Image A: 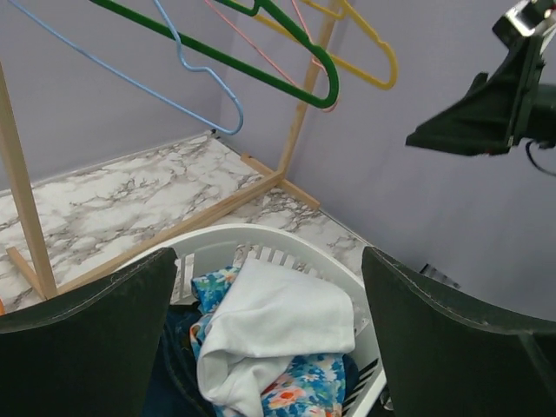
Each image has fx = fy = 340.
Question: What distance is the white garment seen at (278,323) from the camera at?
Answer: 41 cm.

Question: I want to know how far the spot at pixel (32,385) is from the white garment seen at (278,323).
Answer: 36 cm.

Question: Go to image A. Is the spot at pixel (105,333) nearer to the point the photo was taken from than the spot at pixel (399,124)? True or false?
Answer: True.

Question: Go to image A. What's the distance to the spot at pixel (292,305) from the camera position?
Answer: 42 cm.

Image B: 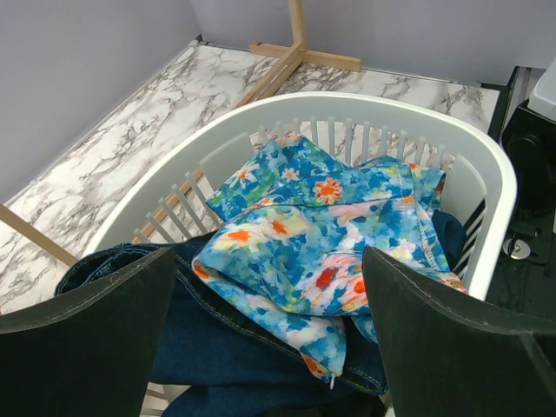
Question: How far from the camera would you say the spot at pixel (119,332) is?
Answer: 10 cm.

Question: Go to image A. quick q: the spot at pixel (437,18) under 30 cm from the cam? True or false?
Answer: False.

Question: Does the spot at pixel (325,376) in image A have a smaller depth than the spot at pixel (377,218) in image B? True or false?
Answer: False.

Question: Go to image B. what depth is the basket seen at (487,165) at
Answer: 32 cm.

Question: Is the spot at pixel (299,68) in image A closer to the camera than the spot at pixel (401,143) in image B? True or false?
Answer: False.

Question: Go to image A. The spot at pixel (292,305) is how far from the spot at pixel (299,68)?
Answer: 64 cm.

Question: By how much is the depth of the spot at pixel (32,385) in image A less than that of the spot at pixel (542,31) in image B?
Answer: 49 cm.

